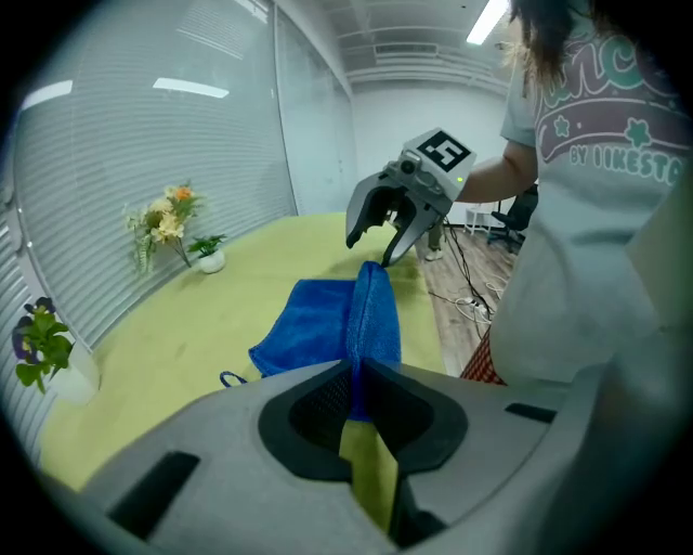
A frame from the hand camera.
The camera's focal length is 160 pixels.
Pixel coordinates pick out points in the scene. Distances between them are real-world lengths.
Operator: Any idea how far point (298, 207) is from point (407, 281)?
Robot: Around 37.4 inches.
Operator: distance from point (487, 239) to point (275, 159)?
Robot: Around 121.3 inches.
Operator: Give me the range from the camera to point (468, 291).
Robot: Around 52.4 inches.
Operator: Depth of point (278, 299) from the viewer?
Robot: Around 8.5 inches.
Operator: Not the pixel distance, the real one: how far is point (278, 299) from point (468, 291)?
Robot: Around 64.3 inches.
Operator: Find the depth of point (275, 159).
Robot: Around 27.6 inches.
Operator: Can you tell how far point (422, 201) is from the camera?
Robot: Around 7.3 inches.
